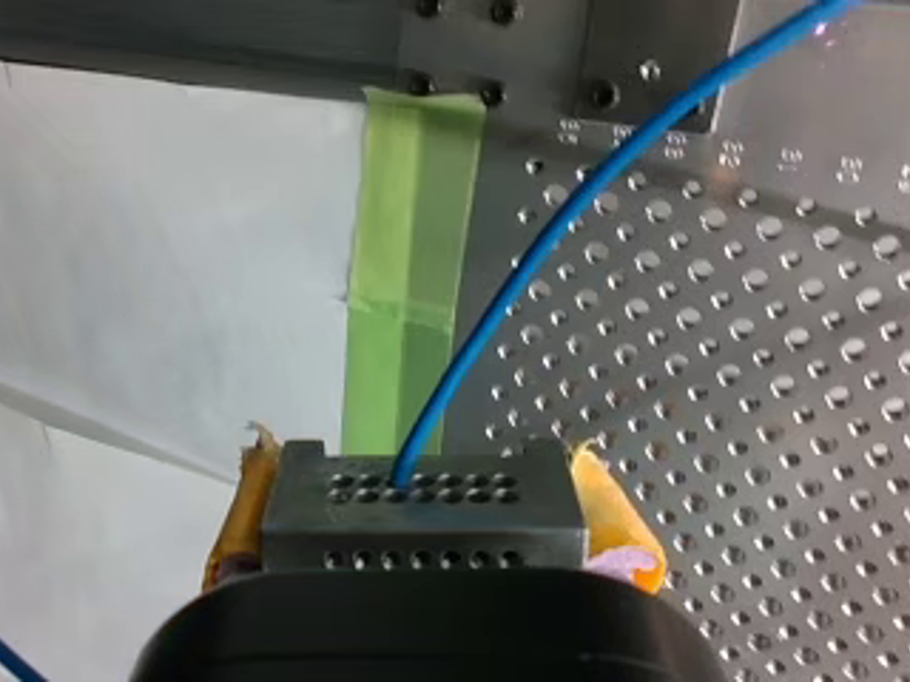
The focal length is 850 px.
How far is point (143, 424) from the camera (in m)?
0.463
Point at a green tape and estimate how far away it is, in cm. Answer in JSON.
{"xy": [422, 129], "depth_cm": 35.0}
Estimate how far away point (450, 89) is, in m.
0.340
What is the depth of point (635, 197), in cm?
33.0
